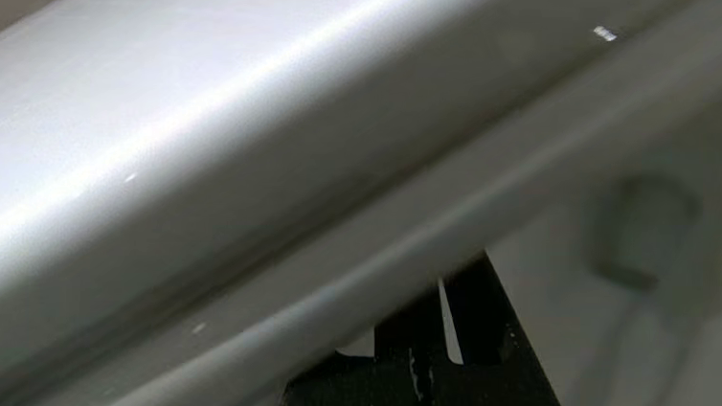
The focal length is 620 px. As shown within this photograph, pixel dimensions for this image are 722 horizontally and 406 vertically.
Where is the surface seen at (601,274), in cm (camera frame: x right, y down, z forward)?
(17.2, 5.1, 44.7)

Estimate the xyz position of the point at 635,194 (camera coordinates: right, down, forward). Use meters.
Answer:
(0.196, -0.006, 0.448)

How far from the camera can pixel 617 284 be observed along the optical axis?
43.6 cm

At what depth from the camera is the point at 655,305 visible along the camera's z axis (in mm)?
410

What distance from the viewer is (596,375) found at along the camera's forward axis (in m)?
0.41

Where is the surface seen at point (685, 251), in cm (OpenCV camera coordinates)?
(21.4, 3.2, 41.4)

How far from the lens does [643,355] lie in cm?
39.8

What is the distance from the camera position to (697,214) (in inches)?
16.33

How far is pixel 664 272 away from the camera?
0.42 metres

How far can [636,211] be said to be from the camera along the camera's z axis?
1.465 ft

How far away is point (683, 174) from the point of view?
428 mm

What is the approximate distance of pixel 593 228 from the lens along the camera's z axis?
1.519 feet
